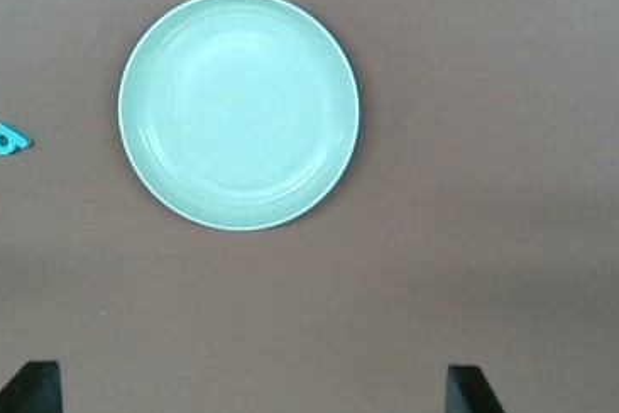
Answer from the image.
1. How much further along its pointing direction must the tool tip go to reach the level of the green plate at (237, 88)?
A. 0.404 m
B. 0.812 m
A. 0.404 m
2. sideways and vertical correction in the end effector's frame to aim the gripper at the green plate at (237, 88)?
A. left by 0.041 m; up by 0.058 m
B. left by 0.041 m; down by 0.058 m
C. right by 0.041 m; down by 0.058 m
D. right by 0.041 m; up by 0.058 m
A. left by 0.041 m; up by 0.058 m
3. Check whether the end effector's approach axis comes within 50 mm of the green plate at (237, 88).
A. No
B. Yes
A. No
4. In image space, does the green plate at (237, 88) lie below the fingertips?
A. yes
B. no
B. no
